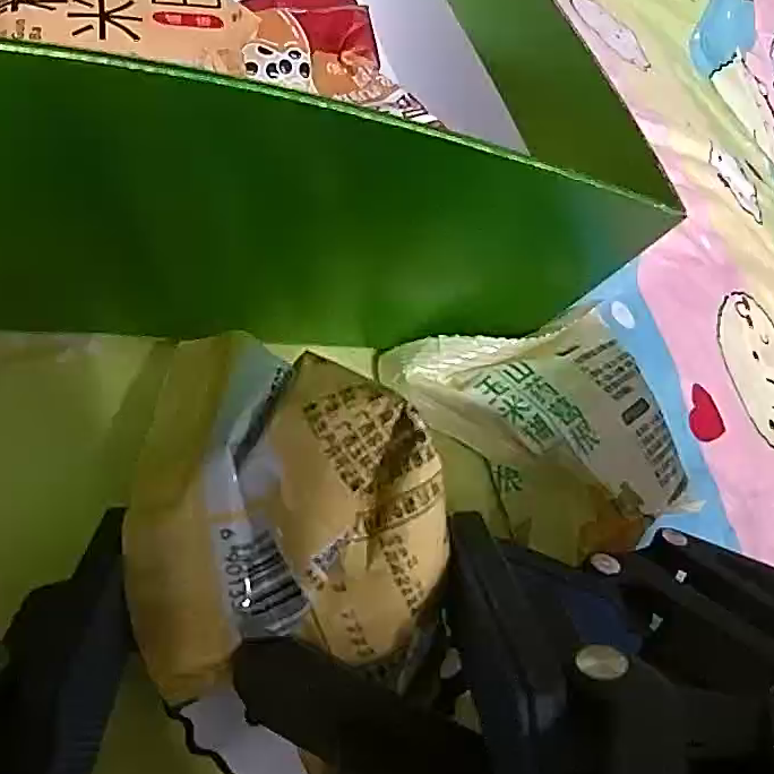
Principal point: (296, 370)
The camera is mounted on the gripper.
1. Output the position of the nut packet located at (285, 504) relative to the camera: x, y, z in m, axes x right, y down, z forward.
(-0.003, 0.022, 0.100)
